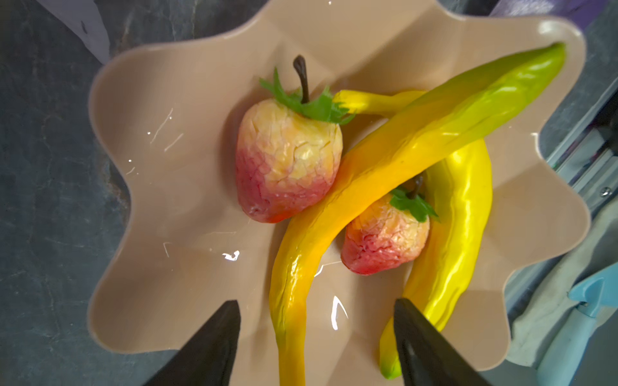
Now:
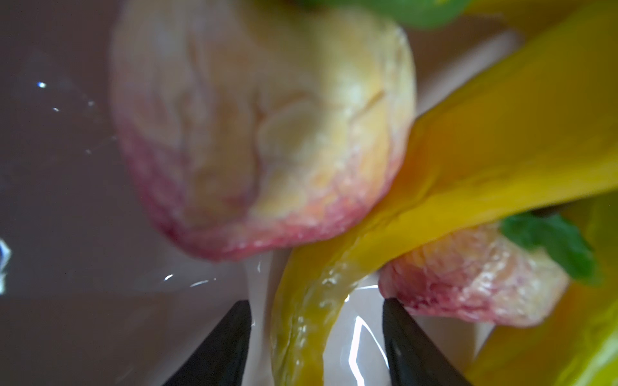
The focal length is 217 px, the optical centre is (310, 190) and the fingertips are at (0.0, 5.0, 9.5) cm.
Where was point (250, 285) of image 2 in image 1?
[257, 261]
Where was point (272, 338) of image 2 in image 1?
[271, 290]
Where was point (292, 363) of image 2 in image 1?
[287, 299]
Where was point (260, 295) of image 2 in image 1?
[261, 267]
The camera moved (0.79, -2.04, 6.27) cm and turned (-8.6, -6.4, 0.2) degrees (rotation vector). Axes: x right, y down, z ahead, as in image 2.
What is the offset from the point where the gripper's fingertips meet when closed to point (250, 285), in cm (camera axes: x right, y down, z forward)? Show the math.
Same point in image 1: (257, 261)
Lens distortion: small
With the camera's turn undone = (257, 261) rotated by (8.6, 6.4, -0.2) degrees = (284, 225)
Shift in y = 225 - 285 = -60 px
Pixels from centre = 225 - 190 = 35 px
Depth = (focal length · move down - pixels from centre · move ahead) / shift = (217 · (-2.04) - 35 · 6.27) / (-60) = (-442.68 - 219.45) / (-60) = -662.13 / (-60) = 11.0 cm
Right of the camera ≈ -3.1 cm
Down from the camera ≈ 4.5 cm
Offset = (right, down, depth) - fingertips = (-3.1, 4.5, 11.0) - (0.0, 5.0, 9.5) = (-3.1, -0.5, 1.5) cm
Is that point where the fingertips would close? no
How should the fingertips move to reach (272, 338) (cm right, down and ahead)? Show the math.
Same point in image 1: (271, 290)
Lens distortion: small
With the camera's turn undone = (271, 290) rotated by (8.6, 6.4, -0.2) degrees = (297, 252)
Shift in y = 252 - 338 = -86 px
Pixels from centre = 252 - 190 = 62 px
Depth = (focal length · move down - pixels from centre · move ahead) / shift = (217 · (-2.04) - 62 · 6.27) / (-86) = (-442.68 - 388.74) / (-86) = -831.42 / (-86) = 9.7 cm
Right of the camera ≈ -1.7 cm
Down from the camera ≈ 6.2 cm
Offset = (right, down, depth) - fingertips = (-1.7, 6.2, 9.7) - (0.0, 5.0, 9.5) = (-1.7, 1.2, 0.2) cm
Is that point where the fingertips would close? maybe
